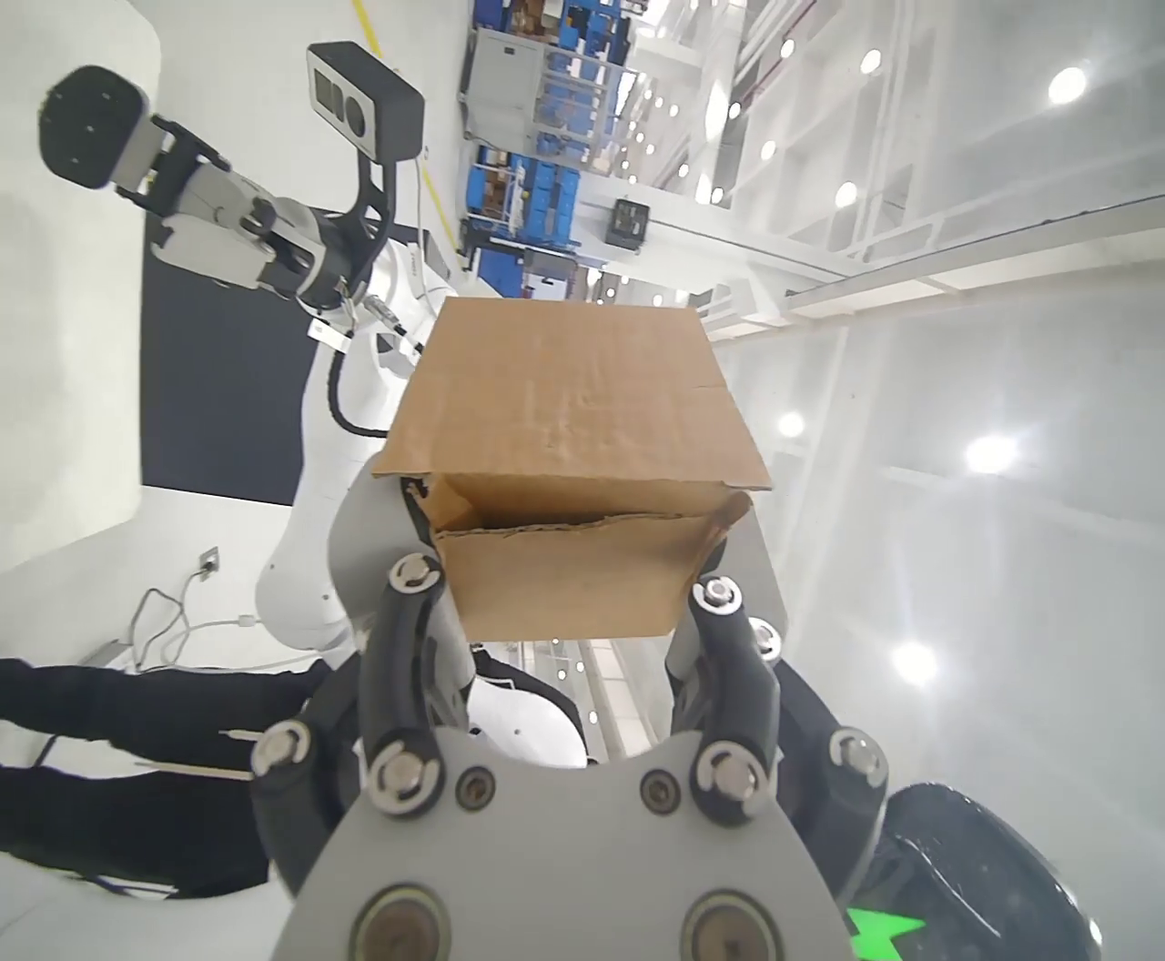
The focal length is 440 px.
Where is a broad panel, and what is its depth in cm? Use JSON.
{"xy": [564, 400], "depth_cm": 10.8}
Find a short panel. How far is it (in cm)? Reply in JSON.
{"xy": [569, 582], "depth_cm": 11.6}
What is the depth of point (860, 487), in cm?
514.7
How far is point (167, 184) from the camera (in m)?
0.221
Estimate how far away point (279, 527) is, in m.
2.442
